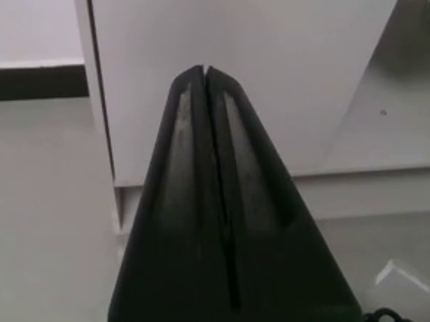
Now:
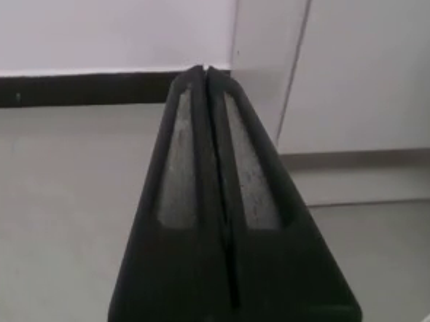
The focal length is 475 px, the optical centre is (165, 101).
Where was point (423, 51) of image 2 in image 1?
[263, 74]
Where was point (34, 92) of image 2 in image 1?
out of view
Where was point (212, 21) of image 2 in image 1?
[72, 10]
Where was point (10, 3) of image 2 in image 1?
out of view
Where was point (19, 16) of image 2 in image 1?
out of view
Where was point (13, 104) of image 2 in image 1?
out of view
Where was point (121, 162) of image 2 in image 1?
out of view
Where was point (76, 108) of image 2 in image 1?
out of view
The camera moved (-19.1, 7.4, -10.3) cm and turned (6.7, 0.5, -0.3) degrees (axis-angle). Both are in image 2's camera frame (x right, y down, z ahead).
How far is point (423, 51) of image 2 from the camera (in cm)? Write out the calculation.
In image 1: (263, 74)
Lens distortion: small
Without the rotation = (263, 74) rotated by (-6.7, -0.5, 0.3) degrees = (259, 130)
Disparity in x = 259 - 423 = -164 px
Pixels from centre = 259 - 165 = 94 px
Depth = (focal length * move right - pixels from centre * move ahead) / disparity = (475 * (-19.1) - 94 * (-10.3)) / (-164) = (-9072.5 - (-968.2)) / (-164) = -8104.3 / (-164) = 49.4 cm
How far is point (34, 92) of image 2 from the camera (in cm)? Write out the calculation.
In image 1: out of view, so can't triangulate
Depth: about 75.1 cm
